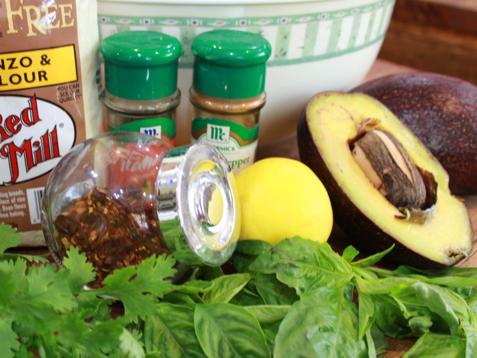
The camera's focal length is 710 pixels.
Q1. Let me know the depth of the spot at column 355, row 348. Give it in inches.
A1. About 13.4 in

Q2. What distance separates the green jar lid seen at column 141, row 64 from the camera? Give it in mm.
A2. About 401 mm

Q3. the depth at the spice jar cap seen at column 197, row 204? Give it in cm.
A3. About 36.3 cm

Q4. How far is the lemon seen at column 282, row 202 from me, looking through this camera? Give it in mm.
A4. About 393 mm

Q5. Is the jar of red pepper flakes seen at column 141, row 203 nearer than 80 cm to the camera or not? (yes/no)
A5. Yes

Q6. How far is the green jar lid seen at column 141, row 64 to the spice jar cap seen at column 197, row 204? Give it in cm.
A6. About 9.3 cm

